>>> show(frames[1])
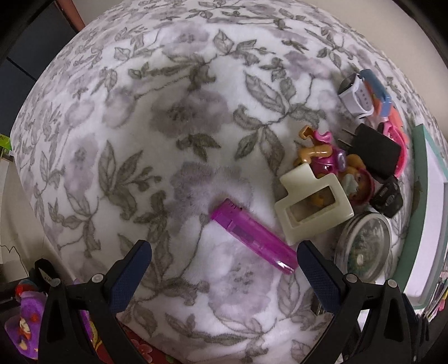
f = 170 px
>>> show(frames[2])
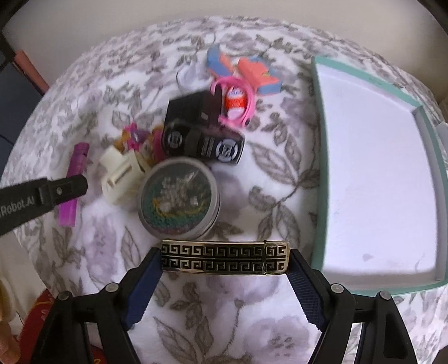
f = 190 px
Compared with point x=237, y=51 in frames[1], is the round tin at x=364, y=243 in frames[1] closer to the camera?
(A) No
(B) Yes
B
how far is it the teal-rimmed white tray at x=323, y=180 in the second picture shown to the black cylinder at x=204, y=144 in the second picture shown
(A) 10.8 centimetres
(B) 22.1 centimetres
A
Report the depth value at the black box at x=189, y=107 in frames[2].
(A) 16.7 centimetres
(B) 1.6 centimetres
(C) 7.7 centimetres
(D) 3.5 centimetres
A
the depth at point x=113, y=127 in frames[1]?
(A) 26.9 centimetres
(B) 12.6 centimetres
B
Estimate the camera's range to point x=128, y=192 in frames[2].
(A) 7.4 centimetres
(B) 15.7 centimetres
B
